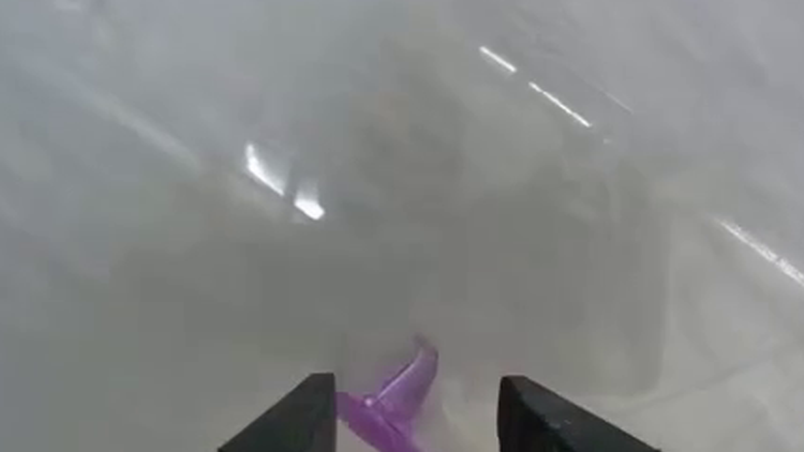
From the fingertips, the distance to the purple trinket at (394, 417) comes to 0.014 m.
